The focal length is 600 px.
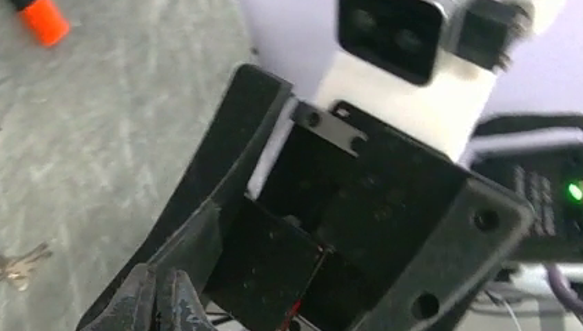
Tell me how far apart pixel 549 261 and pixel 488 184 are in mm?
98

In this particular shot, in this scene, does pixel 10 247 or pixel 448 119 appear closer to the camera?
pixel 448 119

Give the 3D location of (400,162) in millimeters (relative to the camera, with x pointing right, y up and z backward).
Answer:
(37, 1, -220)

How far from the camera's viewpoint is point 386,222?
0.730 ft

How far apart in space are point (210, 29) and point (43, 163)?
28.8 cm

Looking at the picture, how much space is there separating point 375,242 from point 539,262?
0.096 meters

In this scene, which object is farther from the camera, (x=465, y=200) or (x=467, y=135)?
(x=467, y=135)

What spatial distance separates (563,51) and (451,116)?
51.5cm

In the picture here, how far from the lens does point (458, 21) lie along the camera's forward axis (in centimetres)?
20.7

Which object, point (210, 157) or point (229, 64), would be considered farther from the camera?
point (229, 64)

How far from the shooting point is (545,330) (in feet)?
2.875

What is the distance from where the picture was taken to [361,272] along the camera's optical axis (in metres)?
0.228

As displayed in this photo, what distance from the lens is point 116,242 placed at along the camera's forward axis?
1.620ft

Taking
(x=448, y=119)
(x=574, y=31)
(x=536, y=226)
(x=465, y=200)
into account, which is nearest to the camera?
(x=465, y=200)

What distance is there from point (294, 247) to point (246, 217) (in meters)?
0.022

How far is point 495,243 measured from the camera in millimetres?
194

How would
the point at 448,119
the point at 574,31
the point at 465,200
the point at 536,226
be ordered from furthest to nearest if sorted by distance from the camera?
the point at 574,31, the point at 536,226, the point at 448,119, the point at 465,200

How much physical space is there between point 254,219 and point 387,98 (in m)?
0.068

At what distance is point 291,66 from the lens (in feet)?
2.611

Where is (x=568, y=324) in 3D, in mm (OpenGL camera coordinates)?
(368, -217, -858)

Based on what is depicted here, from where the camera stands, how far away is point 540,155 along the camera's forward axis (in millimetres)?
285

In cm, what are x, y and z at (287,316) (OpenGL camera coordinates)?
(-0.2, -6.0, -23.6)

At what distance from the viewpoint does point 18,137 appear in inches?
16.34
